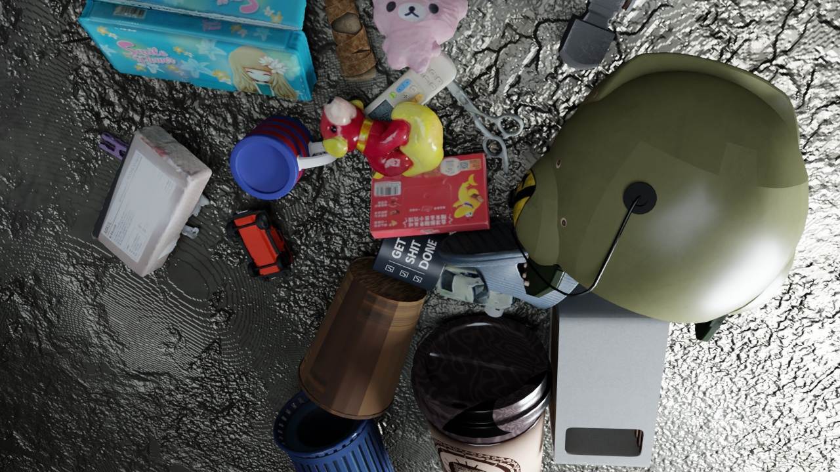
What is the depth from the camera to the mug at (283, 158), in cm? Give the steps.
Edge pixels: (236, 183), (309, 132)
Physical size across the line of sight ≈ 10.1 cm
Size in pixels = sqrt((309 - 236)^2 + (183 - 132)^2) = 89 px
Focal length ≈ 600 px
Distance = focal length * physical size / size in pixels = 600 * 10.1 / 89 = 68.1 cm
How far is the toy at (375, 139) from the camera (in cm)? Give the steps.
Edge pixels: (321, 135), (443, 142)
Physical size across the line of sight ≈ 13.3 cm
Size in pixels = sqrt((443 - 321)^2 + (142 - 135)^2) = 122 px
Distance = focal length * physical size / size in pixels = 600 * 13.3 / 122 = 65.4 cm
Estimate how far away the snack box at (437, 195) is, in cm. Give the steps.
Edge pixels: (370, 201), (487, 191)
Physical size across the line of sight ≈ 13.3 cm
Size in pixels = sqrt((487 - 370)^2 + (201 - 191)^2) = 117 px
Distance = focal length * physical size / size in pixels = 600 * 13.3 / 117 = 68.2 cm
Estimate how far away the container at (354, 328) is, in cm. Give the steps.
Edge pixels: (397, 279), (331, 413)
Physical size across the line of sight ≈ 18.9 cm
Size in pixels = sqrt((397 - 331)^2 + (413 - 279)^2) = 149 px
Distance = focal length * physical size / size in pixels = 600 * 18.9 / 149 = 76.1 cm
